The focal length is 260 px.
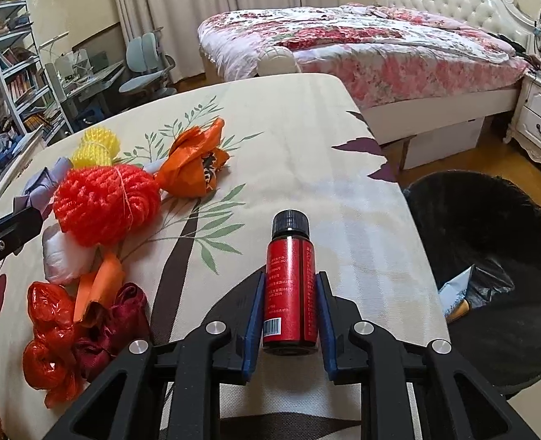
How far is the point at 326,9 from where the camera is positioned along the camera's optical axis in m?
1.609

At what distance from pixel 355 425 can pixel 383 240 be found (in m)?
0.108

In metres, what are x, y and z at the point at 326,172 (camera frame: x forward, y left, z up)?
(0.188, -0.042, 0.036)

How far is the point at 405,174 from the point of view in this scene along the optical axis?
1.052m

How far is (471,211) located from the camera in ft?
0.909

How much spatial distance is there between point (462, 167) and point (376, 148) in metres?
1.228

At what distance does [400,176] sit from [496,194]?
869 millimetres

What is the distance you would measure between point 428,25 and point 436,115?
0.875 m

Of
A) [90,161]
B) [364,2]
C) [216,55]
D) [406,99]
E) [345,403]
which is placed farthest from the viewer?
[364,2]

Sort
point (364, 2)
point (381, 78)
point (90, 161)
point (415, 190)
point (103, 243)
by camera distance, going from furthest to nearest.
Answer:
point (364, 2)
point (381, 78)
point (415, 190)
point (90, 161)
point (103, 243)

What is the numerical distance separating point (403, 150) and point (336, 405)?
1.086 meters

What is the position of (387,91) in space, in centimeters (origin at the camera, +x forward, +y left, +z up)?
(67.2, -36.0, 40.5)

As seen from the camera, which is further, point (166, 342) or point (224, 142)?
point (224, 142)

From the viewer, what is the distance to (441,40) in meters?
0.655

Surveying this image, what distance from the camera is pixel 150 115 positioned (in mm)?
335

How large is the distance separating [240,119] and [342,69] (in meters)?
0.483

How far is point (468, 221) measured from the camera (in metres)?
0.286

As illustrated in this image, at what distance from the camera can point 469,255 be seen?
285mm

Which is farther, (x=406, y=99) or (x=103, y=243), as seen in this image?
(x=406, y=99)

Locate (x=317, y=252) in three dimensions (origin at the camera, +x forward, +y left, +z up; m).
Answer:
(0.146, -0.027, -0.019)

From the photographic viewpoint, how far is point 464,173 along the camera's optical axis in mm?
255

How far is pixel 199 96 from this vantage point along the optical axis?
0.343 meters

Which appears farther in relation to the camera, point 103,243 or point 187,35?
point 187,35
